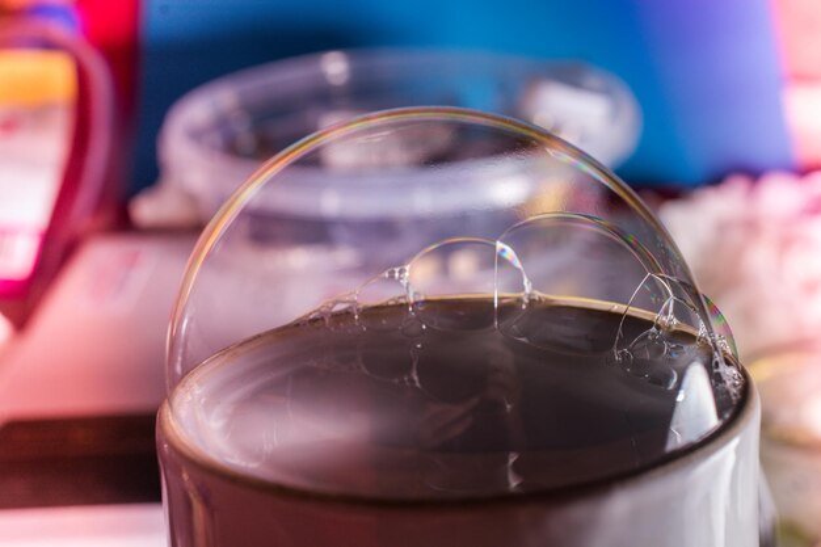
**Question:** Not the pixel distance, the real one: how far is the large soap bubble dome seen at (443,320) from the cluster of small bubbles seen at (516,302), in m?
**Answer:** 0.011 m.

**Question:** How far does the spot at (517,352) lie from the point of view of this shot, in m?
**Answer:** 0.198 m.

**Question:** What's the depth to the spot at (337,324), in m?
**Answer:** 0.211 m.

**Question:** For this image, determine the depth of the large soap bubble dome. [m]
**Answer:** 0.210 m.

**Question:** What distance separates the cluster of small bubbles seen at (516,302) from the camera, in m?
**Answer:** 0.214 m.

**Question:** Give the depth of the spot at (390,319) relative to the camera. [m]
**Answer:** 0.213 m.

